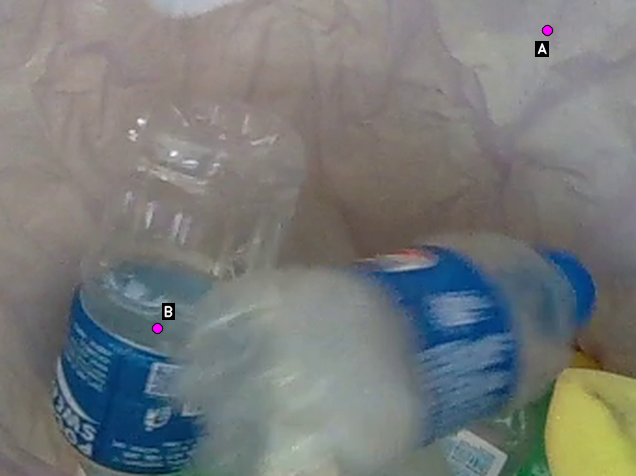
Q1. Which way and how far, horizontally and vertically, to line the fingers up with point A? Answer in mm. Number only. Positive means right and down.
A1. 85, -6

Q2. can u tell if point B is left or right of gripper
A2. left

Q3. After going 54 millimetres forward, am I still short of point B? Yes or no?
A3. Yes

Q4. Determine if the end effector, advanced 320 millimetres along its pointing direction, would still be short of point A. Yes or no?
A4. No

